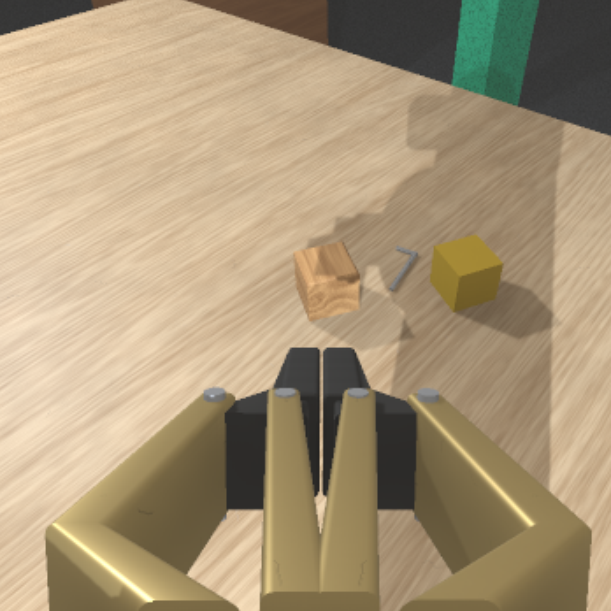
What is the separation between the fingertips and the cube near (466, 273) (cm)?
~23.7cm

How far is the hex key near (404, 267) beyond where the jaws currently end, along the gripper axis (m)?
~0.269m

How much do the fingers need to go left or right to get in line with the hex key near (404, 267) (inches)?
2.4in right

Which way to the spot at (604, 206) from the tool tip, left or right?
right

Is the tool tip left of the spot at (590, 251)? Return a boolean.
true

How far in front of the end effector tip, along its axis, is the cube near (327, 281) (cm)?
~21.3cm

